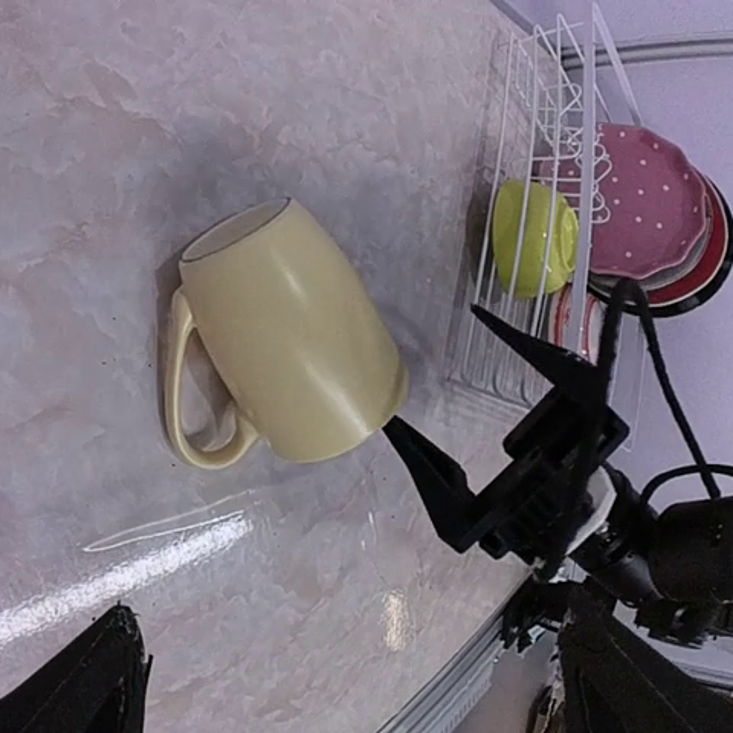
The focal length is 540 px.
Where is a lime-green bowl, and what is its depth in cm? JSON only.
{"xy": [506, 220], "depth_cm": 42.0}
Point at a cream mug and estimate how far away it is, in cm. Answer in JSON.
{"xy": [297, 339], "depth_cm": 21.7}
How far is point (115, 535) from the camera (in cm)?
22.8
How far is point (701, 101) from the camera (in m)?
0.599
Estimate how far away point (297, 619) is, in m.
0.328
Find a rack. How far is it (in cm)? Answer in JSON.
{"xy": [541, 138], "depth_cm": 57.1}
